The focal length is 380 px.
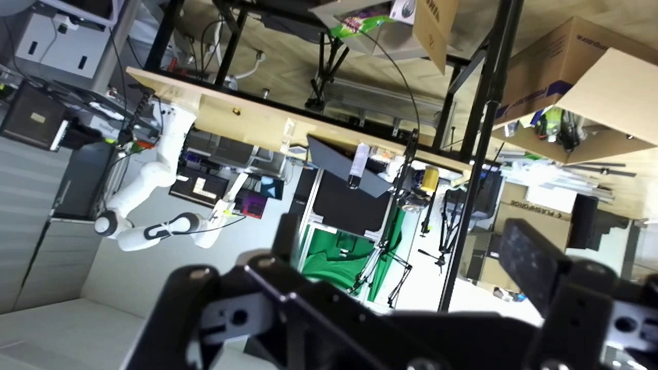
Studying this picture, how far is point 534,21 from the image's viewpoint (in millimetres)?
1715

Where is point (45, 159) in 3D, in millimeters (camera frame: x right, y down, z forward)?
(-2443, -236, 3236)

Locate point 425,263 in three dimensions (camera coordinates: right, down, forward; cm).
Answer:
(94.3, 76.3, 374.6)

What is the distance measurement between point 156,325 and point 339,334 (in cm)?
4.3

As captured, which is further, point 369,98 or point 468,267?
point 468,267

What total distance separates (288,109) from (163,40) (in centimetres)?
64.2

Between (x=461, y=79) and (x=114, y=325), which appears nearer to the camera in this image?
(x=461, y=79)

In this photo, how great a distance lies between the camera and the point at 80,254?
391.6 centimetres

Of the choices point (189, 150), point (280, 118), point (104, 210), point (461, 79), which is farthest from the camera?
point (189, 150)

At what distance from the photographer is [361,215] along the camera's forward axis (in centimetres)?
264.2

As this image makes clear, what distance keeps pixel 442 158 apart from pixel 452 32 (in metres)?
0.823

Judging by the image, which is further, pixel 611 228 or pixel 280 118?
pixel 611 228

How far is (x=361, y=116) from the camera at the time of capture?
3069 millimetres

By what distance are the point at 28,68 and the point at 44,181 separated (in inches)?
60.12

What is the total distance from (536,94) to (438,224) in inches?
77.42

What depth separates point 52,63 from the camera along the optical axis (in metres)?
2.085

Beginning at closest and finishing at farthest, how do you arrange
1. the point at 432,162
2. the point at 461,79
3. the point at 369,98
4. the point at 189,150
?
the point at 432,162 < the point at 461,79 < the point at 369,98 < the point at 189,150

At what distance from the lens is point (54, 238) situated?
353.8cm

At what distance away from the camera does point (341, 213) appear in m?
2.644

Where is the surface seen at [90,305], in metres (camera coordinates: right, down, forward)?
(-2.505, 1.235, 3.935)

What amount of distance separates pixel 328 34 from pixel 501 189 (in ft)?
7.669

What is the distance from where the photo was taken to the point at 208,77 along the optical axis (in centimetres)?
242.6

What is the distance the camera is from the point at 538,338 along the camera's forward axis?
0.077 m
